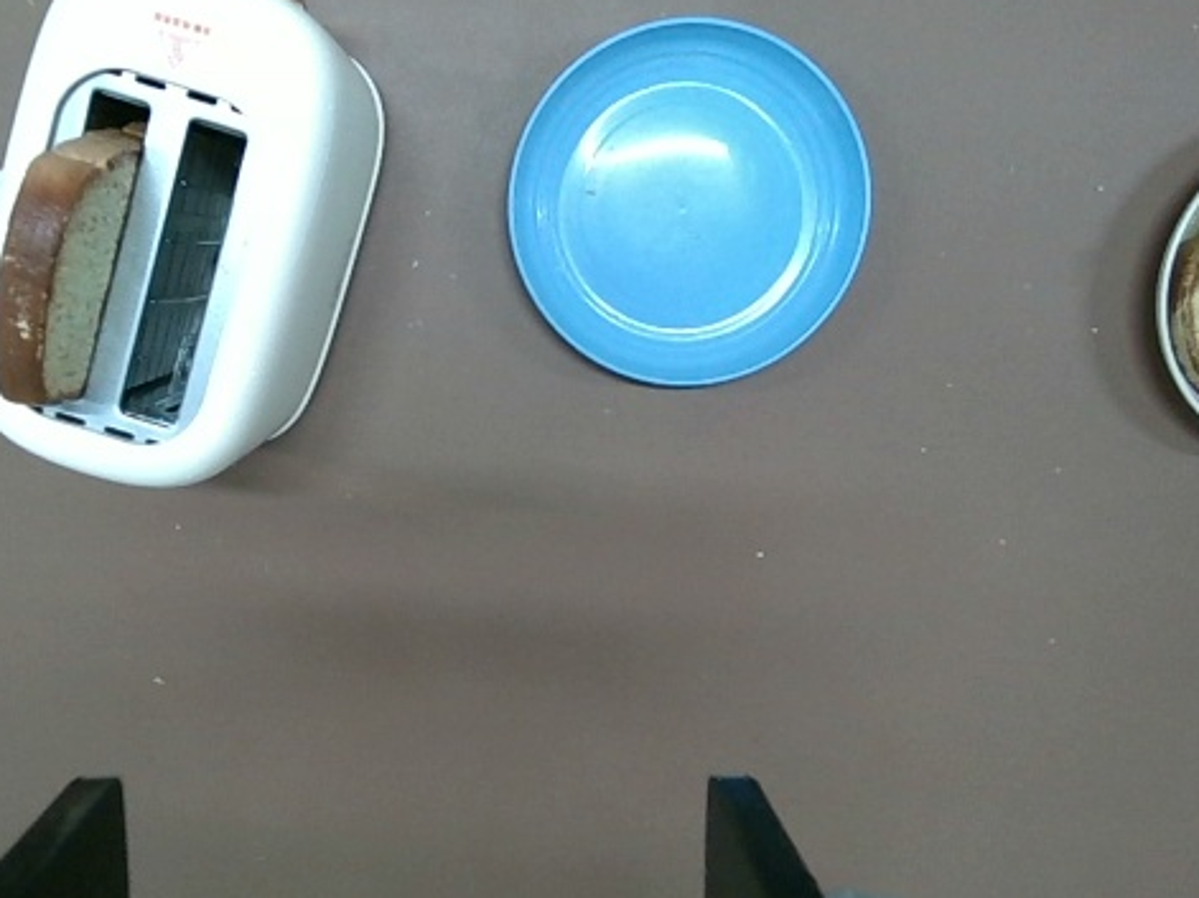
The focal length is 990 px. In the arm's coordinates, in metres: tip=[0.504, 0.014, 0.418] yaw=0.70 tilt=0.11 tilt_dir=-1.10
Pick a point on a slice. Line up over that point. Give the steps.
Slice: pixel (70, 217)
Where the gripper would land: (482, 389)
Gap right in the picture ≈ -0.141 m
Gap up in the picture ≈ 0.100 m
Picture right, in the arm's axes = (cos(yaw), sin(yaw)) = (cos(0.70), sin(0.70)) = (0.765, 0.644)
Picture up, in the arm's axes = (-sin(yaw), cos(yaw)) = (-0.644, 0.765)
Move = gap right · picture right + gap up · picture up = -0.141 · (0.765, 0.644) + 0.100 · (-0.644, 0.765) = (-0.172, -0.014) m
Target = tip + move = (0.504, 0.014) + (-0.172, -0.014) = (0.332, 0.000) m
Length of the move = √((-0.172)² + (-0.014)²) = 0.173 m
Lined up to begin with (within 0.02 m)? 0.173 ≥ 0.02, so no
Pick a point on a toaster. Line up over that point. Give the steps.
Toaster: pixel (182, 52)
Where the gripper would land: (482, 389)
Gap right in the picture ≈ -0.114 m
Gap up in the picture ≈ 0.166 m
Picture right, in the arm's axes = (cos(yaw), sin(yaw)) = (cos(0.70), sin(0.70)) = (0.765, 0.644)
Picture up, in the arm's axes = (-sin(yaw), cos(yaw)) = (-0.644, 0.765)
Move = gap right · picture right + gap up · picture up = -0.114 · (0.765, 0.644) + 0.166 · (-0.644, 0.765) = (-0.194, 0.054) m
Target = tip + move = (0.504, 0.014) + (-0.194, 0.054) = (0.310, 0.068) m
Length of the move = √((-0.194)² + 0.054²) = 0.201 m
Lined up to begin with (within 0.02 m)? 0.201 ≥ 0.02, so no
